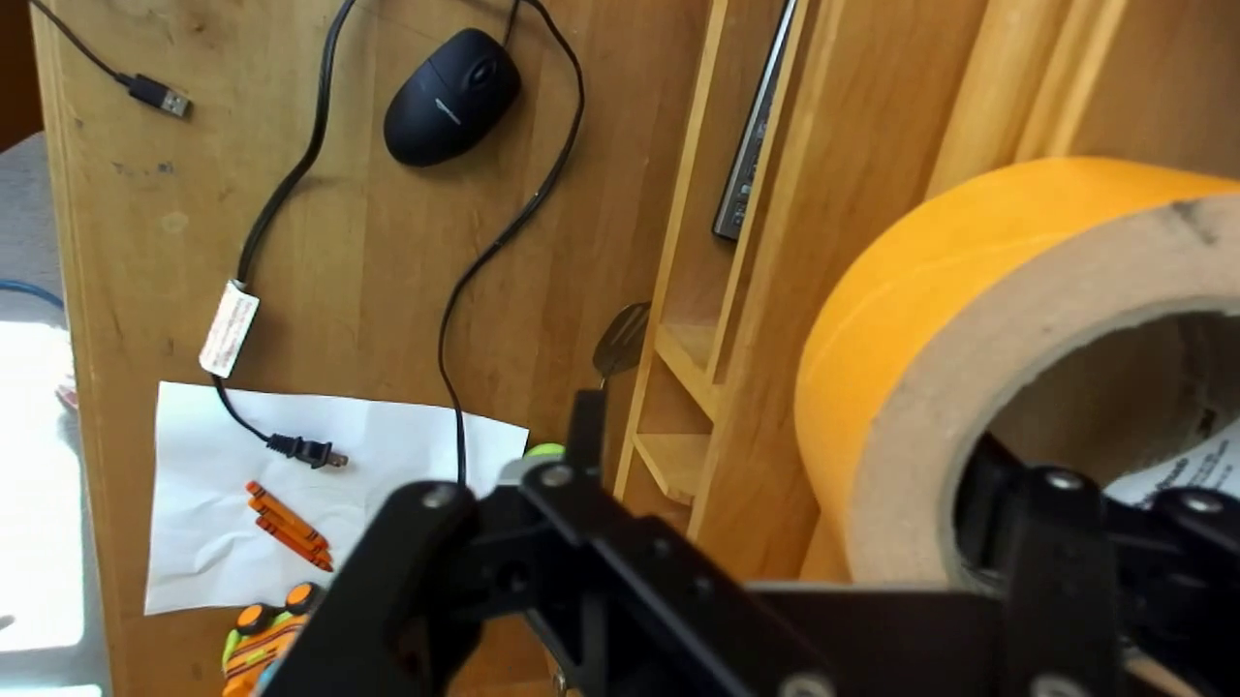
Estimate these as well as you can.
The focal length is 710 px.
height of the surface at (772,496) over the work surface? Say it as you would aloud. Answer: thirty-eight centimetres
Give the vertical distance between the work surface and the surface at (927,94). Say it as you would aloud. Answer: thirty-eight centimetres
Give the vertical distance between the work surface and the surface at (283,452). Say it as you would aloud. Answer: three centimetres
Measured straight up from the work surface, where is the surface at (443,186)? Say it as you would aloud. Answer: zero centimetres
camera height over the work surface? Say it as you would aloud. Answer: fifty-five centimetres
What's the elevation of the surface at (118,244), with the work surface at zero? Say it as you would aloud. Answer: zero centimetres
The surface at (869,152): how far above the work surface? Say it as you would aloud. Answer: thirty-eight centimetres
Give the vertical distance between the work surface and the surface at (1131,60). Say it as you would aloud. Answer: forty-three centimetres
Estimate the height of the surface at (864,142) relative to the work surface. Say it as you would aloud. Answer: thirty-eight centimetres
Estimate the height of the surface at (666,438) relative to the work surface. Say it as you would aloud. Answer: seventeen centimetres
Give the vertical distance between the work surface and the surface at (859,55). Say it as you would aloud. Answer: thirty-seven centimetres
